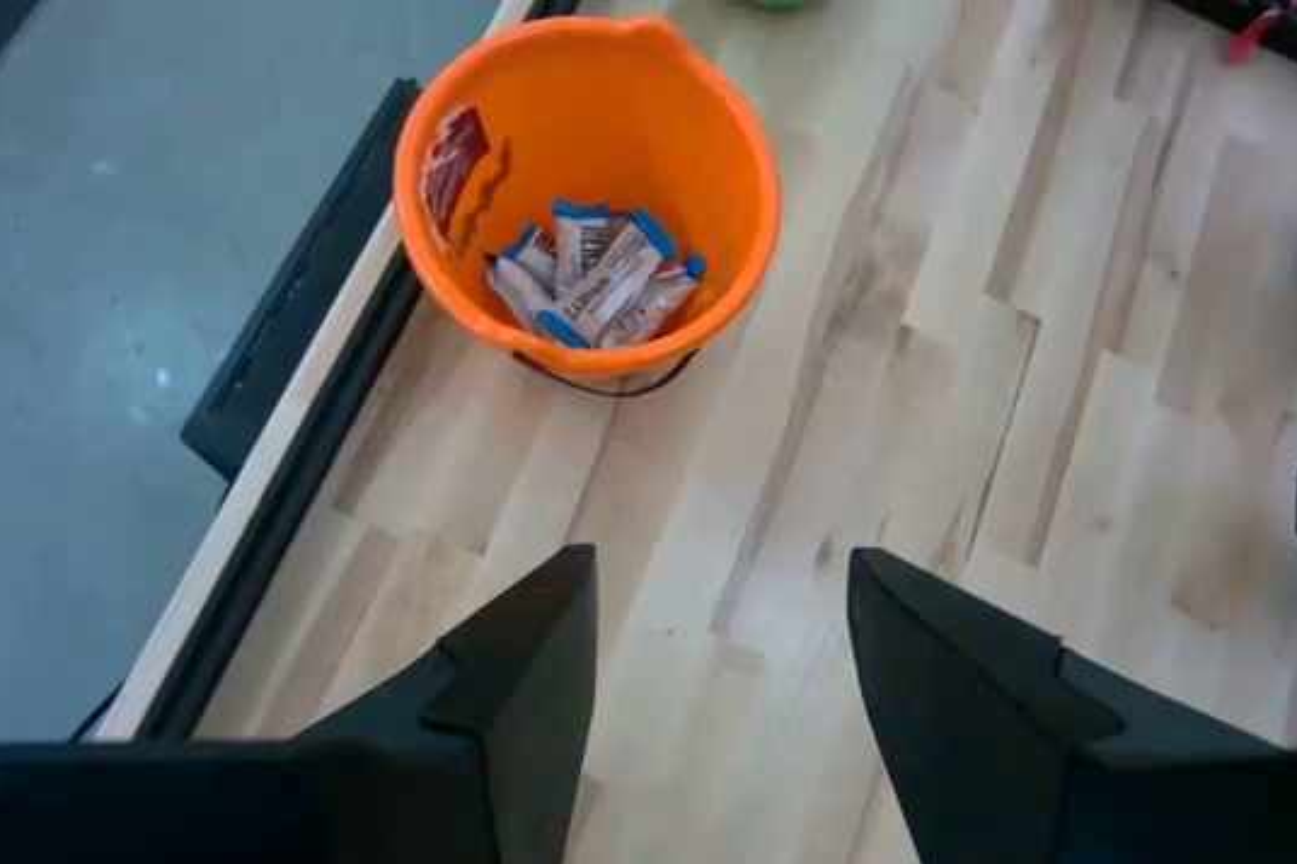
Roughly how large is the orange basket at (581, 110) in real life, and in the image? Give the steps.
Real size ≈ 16.6 cm
Opposite edges: (454, 64), (720, 329)
Size in the image = √((720 − 454)² + (329 − 64)²) = 375 px
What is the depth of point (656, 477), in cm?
45.7
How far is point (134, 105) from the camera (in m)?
1.321
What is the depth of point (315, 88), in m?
1.366
